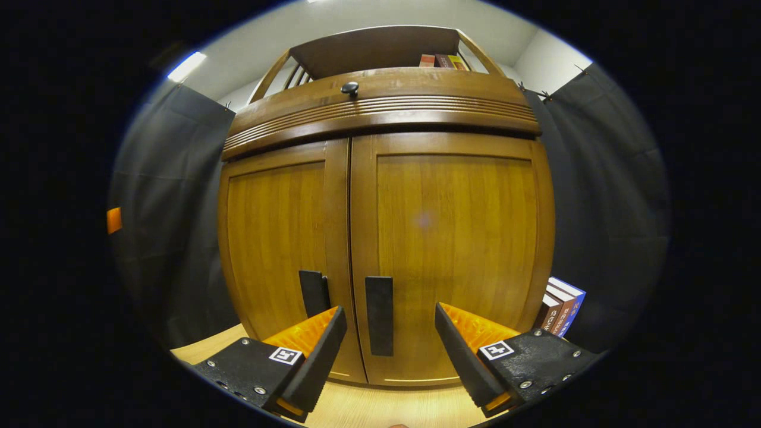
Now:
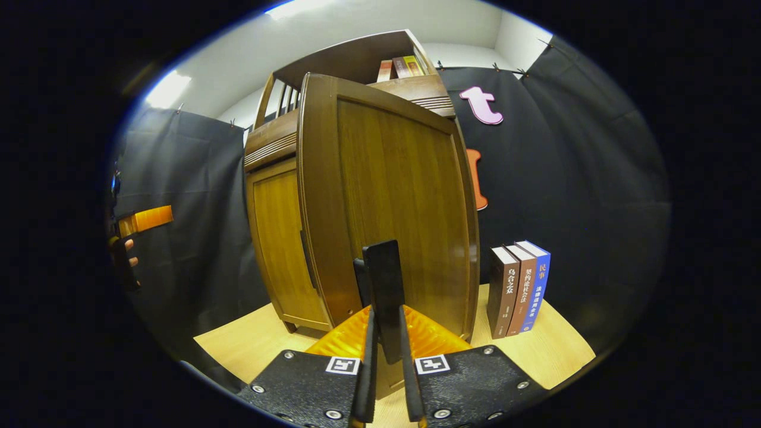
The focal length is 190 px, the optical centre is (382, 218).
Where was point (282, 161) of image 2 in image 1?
[276, 151]
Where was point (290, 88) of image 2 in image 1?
[302, 69]
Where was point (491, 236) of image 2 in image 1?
hidden
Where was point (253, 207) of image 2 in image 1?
[225, 212]
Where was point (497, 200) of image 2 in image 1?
hidden
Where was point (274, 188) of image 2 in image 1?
[259, 187]
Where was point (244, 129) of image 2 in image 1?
[235, 114]
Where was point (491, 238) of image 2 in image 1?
hidden
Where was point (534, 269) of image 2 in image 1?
[570, 308]
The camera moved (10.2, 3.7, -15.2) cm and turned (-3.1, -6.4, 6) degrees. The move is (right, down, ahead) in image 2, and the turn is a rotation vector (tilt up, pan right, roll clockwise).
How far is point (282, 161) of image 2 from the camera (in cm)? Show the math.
In image 1: (276, 151)
Lens distortion: too large to triangulate
Estimated depth ≈ 42.4 cm
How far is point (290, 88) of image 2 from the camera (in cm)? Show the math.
In image 1: (302, 69)
Lens distortion: too large to triangulate
Estimated depth ≈ 65.5 cm
